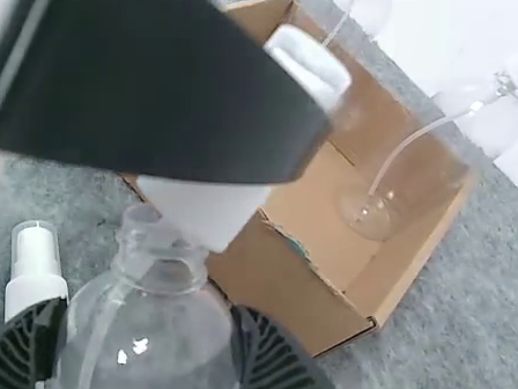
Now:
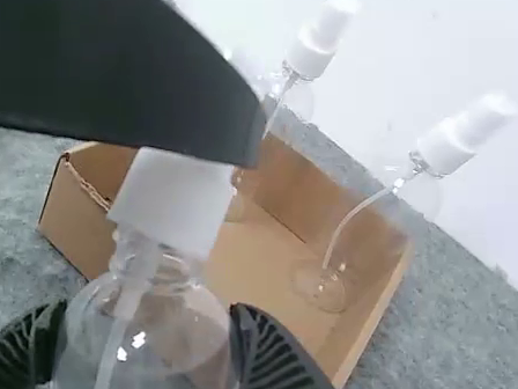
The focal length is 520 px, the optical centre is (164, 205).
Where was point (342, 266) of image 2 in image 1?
[391, 194]
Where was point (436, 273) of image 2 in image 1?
[485, 211]
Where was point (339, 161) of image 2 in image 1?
[397, 83]
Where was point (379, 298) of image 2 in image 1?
[433, 228]
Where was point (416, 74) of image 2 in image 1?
out of view
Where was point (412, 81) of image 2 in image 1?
out of view
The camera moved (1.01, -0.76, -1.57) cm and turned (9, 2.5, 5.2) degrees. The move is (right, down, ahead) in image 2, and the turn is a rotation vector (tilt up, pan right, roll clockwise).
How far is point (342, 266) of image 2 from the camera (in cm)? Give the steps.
In image 1: (391, 194)
Lens distortion: small
Without the rotation = (391, 194) rotated by (-9, -2.5, -5.2) degrees = (368, 256)
Disparity in x = 368 - 342 = 26 px
Pixels from centre = 368 - 164 = 204 px
Depth = (focal length * move right - pixels from centre * move ahead) / disparity = (520 * 1.01 - 204 * (-1.57)) / 26 = (525.2 - (-320.28)) / 26 = 845.48 / 26 = 32.5 cm
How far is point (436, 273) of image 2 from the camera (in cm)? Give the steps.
In image 1: (485, 211)
Lens distortion: small
Without the rotation = (485, 211) rotated by (-9, -2.5, -5.2) degrees = (460, 264)
Disparity in x = 460 - 436 = 24 px
Pixels from centre = 460 - 164 = 296 px
Depth = (focal length * move right - pixels from centre * move ahead) / disparity = (520 * 1.01 - 296 * (-1.57)) / 24 = (525.2 - (-464.72)) / 24 = 989.92 / 24 = 41.2 cm
